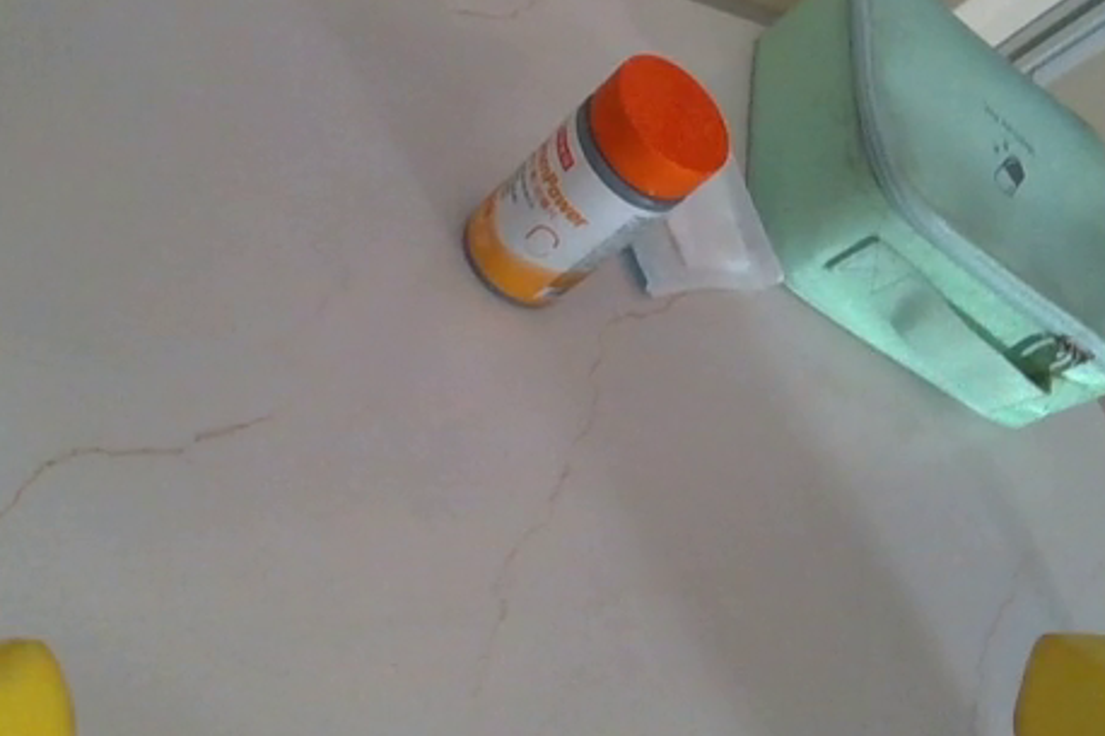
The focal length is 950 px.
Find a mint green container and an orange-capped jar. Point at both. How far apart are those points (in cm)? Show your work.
Mint green container: pixel (939, 203), depth ~ 46.7 cm
Orange-capped jar: pixel (645, 141), depth ~ 32.2 cm
Difference across the image ~ 16.4 cm
Depth difference = 46.7 - 32.2 = 14.5 cm
Total distance = sqrt(difference across the image**2 + depth difference**2) = sqrt(16.4**2 + 14.5**2) = 21.9 cm
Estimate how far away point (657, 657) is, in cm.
36.8
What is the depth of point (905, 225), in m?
0.46
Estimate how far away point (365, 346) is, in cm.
35.3
